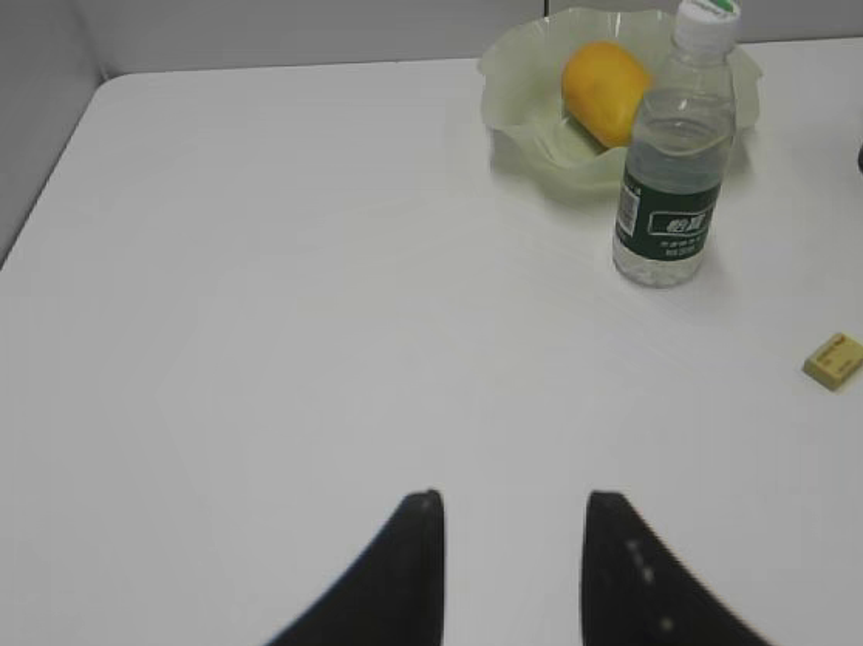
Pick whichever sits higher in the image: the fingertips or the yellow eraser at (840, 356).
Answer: The yellow eraser at (840, 356).
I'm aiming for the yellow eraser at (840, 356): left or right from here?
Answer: Right.
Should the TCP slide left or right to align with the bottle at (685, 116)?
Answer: Right.
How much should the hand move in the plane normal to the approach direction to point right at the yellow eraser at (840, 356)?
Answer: Right 19.3 cm, down 8.8 cm.
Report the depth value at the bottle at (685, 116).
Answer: 41.2 cm.
